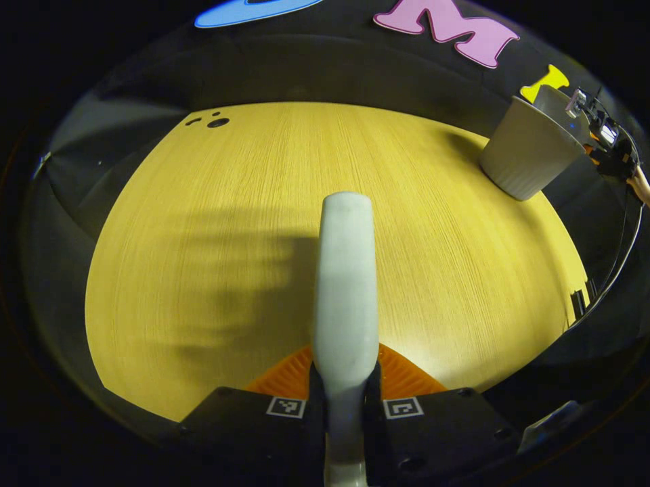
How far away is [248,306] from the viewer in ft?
0.669

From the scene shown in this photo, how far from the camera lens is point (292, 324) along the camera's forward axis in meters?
0.199

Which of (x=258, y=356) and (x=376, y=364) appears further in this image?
(x=258, y=356)

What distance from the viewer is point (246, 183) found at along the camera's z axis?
0.961 feet

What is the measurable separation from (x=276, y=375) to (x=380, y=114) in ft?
2.094

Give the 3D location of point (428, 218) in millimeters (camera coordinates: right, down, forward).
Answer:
(153, -42, 292)

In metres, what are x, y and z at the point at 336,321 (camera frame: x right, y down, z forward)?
(0.006, 0.045, 0.104)

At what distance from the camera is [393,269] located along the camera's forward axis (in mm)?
243

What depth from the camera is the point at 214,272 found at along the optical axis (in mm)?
218

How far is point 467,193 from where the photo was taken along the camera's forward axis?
341mm

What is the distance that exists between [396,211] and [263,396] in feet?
0.944

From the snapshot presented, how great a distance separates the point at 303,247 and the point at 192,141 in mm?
380

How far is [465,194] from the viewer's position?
338 mm

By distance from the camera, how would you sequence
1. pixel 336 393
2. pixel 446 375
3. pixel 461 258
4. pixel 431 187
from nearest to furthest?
pixel 336 393 < pixel 446 375 < pixel 461 258 < pixel 431 187

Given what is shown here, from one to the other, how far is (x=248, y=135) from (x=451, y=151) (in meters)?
0.467

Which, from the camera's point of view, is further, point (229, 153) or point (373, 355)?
point (229, 153)

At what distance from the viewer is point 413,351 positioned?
190 millimetres

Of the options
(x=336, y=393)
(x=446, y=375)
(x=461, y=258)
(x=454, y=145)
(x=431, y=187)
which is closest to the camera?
(x=336, y=393)

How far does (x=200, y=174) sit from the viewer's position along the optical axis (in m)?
0.297

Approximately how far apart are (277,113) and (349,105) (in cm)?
21.1

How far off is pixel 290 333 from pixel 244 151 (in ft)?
1.098

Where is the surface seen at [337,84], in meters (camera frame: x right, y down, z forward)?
(0.021, -0.470, 0.420)
